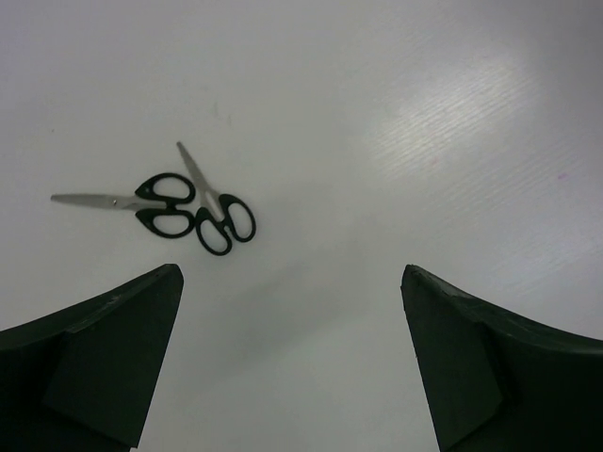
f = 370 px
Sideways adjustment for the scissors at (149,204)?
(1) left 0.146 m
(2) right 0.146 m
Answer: (1) left 0.146 m
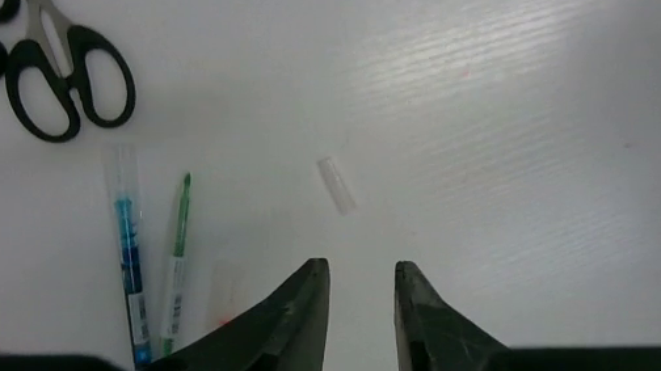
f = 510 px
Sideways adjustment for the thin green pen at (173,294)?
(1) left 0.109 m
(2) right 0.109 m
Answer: (1) left 0.109 m
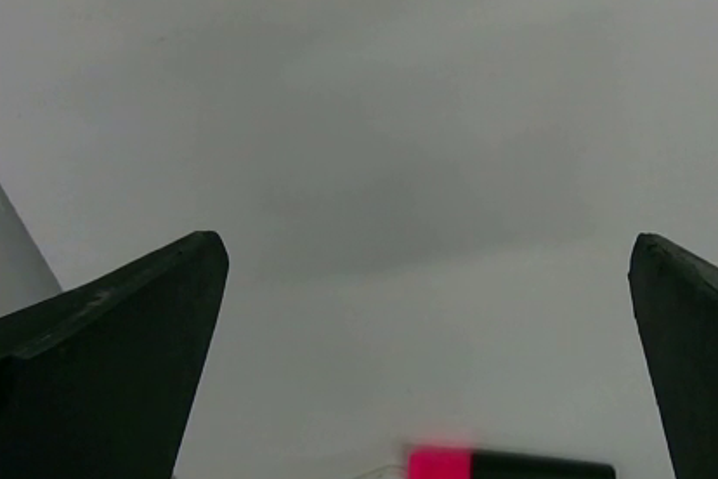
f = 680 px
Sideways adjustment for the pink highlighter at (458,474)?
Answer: right 0.010 m
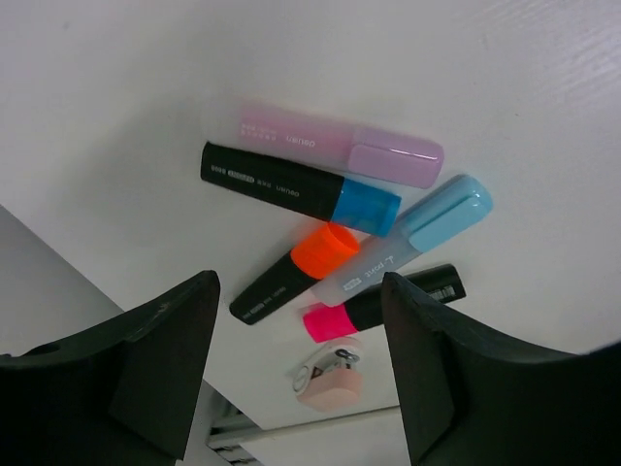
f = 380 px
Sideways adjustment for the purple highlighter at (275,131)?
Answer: left 0.012 m
